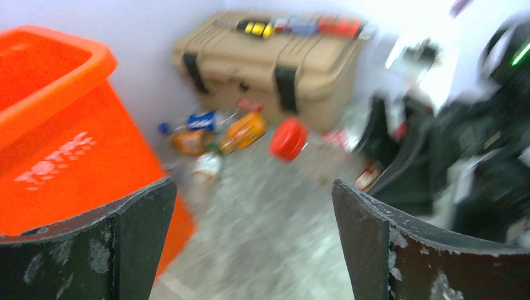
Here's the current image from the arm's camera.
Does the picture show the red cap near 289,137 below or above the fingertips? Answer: Above
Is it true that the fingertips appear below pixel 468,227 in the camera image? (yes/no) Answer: No
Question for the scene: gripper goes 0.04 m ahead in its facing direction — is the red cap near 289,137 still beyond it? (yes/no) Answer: Yes
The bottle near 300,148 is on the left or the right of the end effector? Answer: Right
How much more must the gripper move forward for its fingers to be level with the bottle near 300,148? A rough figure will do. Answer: 0.08 m
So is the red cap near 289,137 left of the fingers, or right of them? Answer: Right
